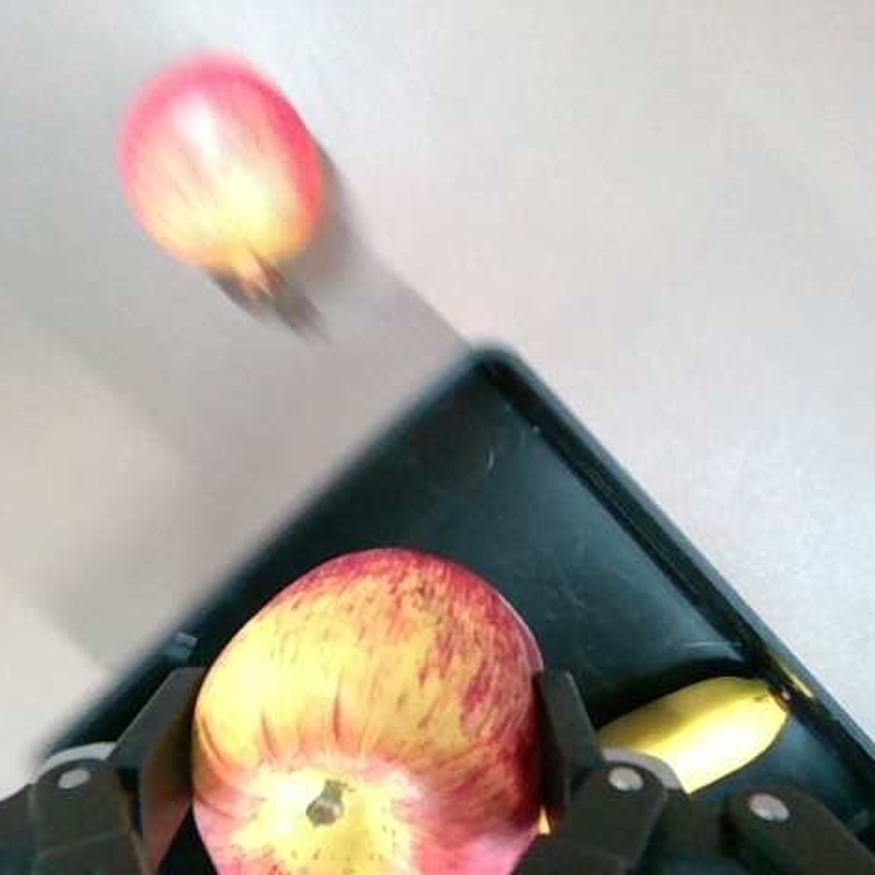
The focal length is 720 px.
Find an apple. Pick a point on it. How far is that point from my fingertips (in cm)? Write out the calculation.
Where the fingertips would meet: at (370, 724), depth ~ 16.4 cm
Apple: at (366, 755), depth ~ 12.2 cm
Ahead = object depth - fingertip depth = 12.2 - 16.4 = -4.2 cm
Right of the fingertips ~ 0.2 cm
Down from the fingertips ~ -1.1 cm
Distance = sqrt(ahead**2 + right**2 + down**2) = sqrt((-4.2)**2 + 0.2**2 + (-1.1)**2) = 4.3 cm
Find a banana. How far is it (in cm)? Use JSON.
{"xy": [716, 723], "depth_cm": 31.4}
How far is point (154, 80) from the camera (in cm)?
32.2
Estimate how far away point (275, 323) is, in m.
0.335
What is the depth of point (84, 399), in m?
0.350
